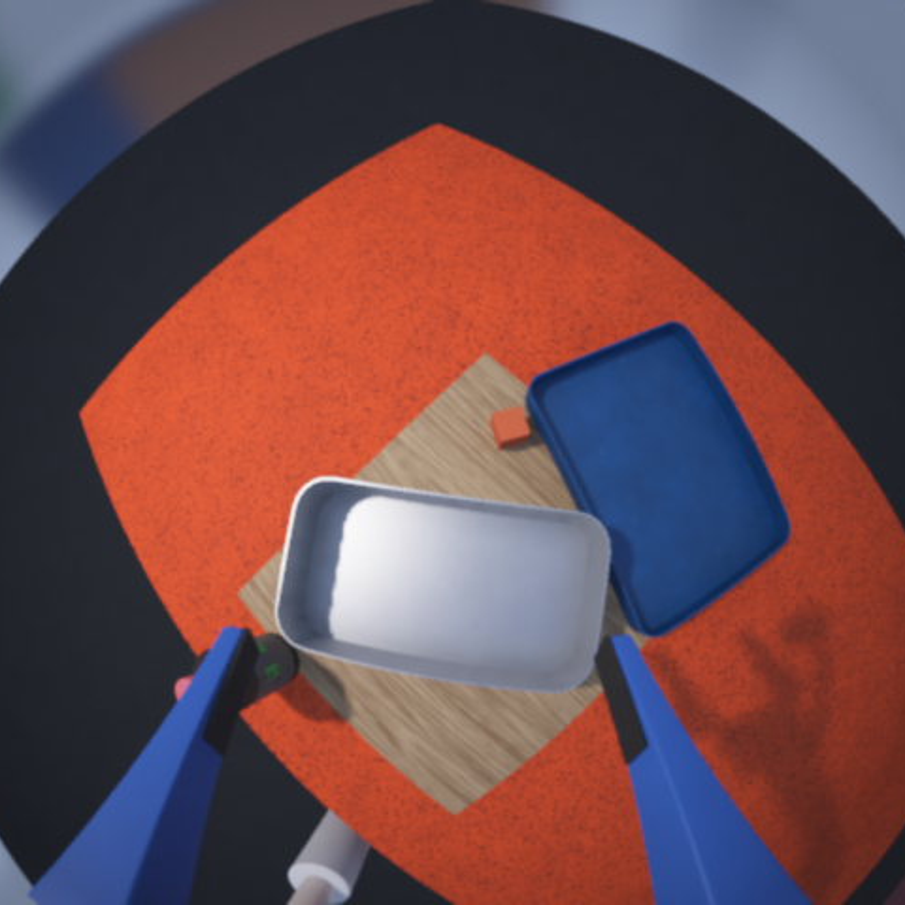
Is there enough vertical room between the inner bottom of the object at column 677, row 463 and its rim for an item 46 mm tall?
Nope.
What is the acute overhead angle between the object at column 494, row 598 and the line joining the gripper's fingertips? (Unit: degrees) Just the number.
8
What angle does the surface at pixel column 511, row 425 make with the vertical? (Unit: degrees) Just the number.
90
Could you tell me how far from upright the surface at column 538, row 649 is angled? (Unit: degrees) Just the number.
90
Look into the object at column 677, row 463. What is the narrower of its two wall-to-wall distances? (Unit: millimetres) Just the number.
257
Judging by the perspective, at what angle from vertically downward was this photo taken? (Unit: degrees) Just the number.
16
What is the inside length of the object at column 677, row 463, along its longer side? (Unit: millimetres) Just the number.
332
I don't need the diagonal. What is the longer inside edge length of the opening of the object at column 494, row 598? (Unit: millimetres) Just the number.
318
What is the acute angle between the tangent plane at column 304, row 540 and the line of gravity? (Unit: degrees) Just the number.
1
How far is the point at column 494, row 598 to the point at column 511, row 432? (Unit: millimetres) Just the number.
186
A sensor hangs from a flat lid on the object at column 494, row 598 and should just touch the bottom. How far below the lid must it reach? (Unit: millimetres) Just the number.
73
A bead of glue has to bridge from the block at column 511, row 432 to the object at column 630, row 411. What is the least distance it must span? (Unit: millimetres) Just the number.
15
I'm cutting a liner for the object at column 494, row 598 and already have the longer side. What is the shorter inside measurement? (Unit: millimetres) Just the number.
176
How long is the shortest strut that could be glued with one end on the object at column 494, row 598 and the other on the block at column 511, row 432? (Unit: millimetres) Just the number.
72
